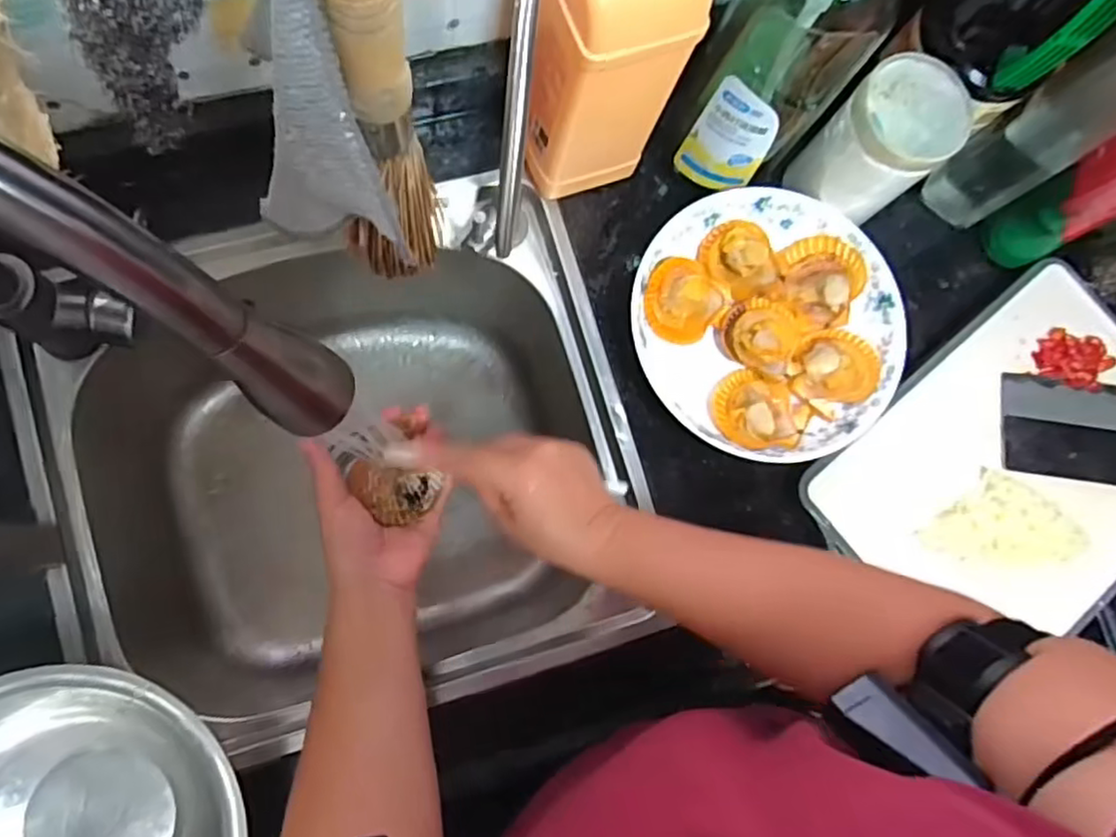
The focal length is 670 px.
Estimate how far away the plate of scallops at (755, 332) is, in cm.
55.2
